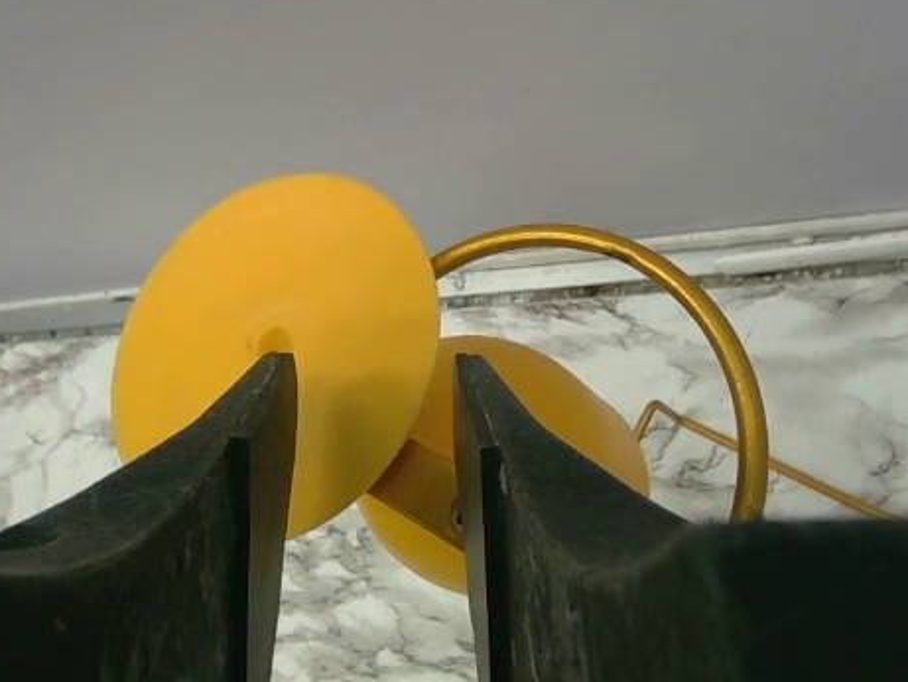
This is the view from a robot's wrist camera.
### How far does the orange disc seen at column 296, row 274 sit to either side of the jaws? Measure in centimeters. Digits only. Use signs: + is right.
-1.6

### What is the projected distance from the fingertips to the orange disc seen at column 296, row 274 along the approach direction? Measure in centimeters. Digits only.
2.3

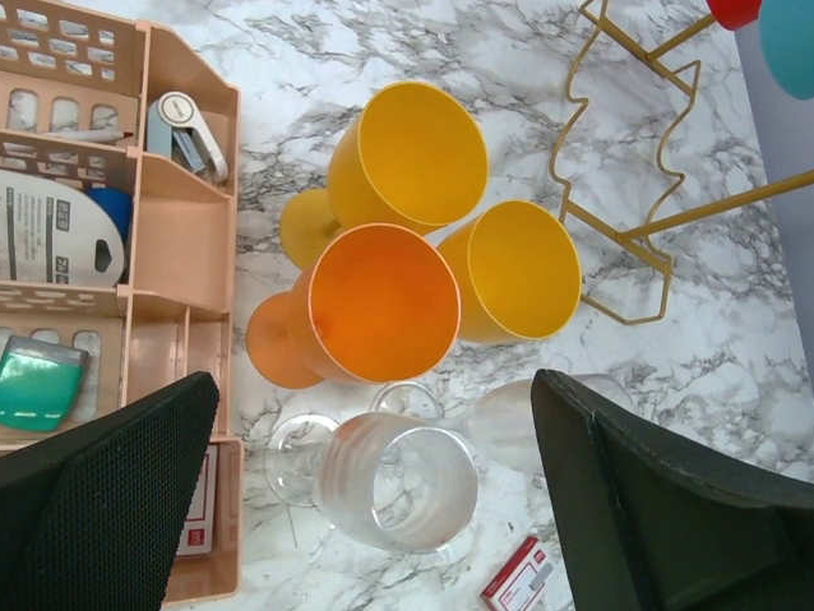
### How far does the peach organizer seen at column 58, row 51 sit to either side of the jaws? Measure in centimeters. Digits only. Count right as positive.
-20.6

### What is the projected distance from the fingertips to the peach organizer along the approach direction? Measure in centimeters. Digits only.
26.8

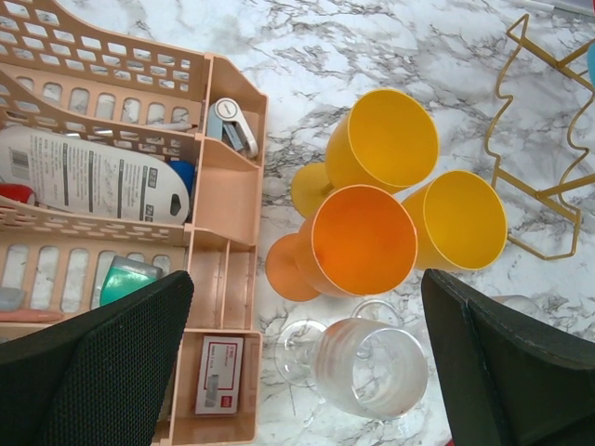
### How far does the peach organizer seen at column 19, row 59 sit to either side of the jaws? Measure in centimeters. Digits only. Use signs: + is right.
-27.7

### What is the projected distance from the fingertips to the peach organizer along the approach direction? Measure in centimeters. Digits only.
28.0

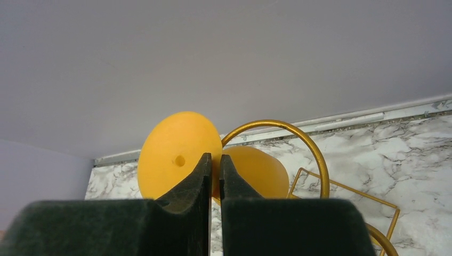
### How far does the orange disc seen at column 184, row 137 sit to either side of the jaws? Measure in centimeters. Digits only. Use signs: + is right.
-2.6

### What is the projected distance from the fingertips to the orange disc seen at column 184, row 137 along the approach direction? Measure in centimeters. Digits only.
2.3

